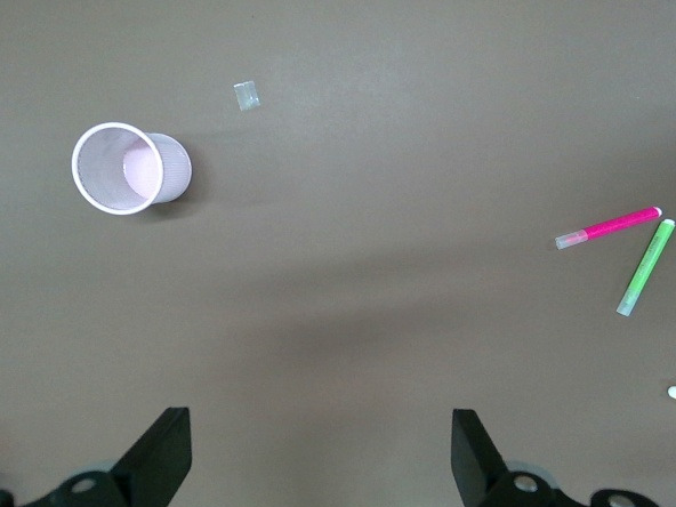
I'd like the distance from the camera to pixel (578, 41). About 50.2cm.
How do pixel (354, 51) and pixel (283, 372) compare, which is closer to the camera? Pixel (354, 51).
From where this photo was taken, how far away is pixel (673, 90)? About 51.1cm.
